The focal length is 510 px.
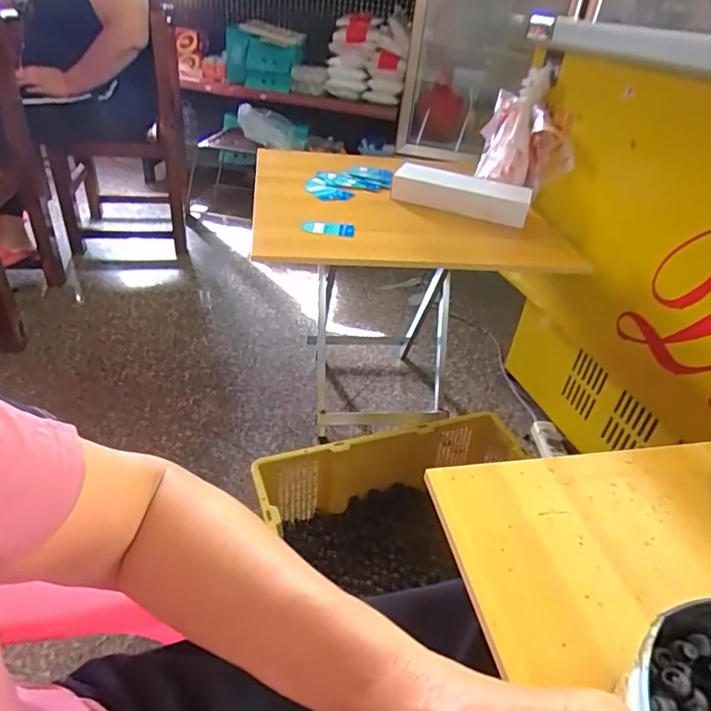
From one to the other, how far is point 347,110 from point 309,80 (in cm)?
20.8

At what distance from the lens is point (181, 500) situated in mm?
330

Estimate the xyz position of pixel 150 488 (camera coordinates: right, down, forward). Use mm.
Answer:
(-133, 86, 331)

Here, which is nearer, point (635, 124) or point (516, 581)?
point (516, 581)

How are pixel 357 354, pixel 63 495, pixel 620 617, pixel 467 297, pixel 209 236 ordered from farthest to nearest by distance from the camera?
pixel 209 236, pixel 467 297, pixel 357 354, pixel 620 617, pixel 63 495

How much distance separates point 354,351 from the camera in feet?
4.85

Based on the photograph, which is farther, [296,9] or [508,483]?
[296,9]

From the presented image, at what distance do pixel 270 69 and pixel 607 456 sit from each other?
7.224 ft

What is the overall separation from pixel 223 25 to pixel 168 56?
2.225 ft

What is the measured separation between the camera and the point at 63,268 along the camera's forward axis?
1.65m

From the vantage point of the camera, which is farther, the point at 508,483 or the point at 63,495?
the point at 508,483

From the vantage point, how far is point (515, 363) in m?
1.68

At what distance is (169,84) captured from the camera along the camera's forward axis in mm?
1766

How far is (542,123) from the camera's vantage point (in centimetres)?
103.5

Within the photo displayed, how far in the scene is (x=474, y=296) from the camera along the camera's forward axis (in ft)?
5.50

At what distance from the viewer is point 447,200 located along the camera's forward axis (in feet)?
3.29

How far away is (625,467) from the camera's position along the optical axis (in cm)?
49.8

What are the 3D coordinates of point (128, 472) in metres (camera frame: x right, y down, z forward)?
(-0.146, 0.075, 0.329)

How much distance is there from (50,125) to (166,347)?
79.3 cm

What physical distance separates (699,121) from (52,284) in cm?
170.6

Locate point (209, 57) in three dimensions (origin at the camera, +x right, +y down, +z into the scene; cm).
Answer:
(-64.7, -132.1, 225.8)

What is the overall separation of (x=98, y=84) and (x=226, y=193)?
0.85m

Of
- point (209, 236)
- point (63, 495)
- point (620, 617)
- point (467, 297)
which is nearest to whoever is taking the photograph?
point (63, 495)
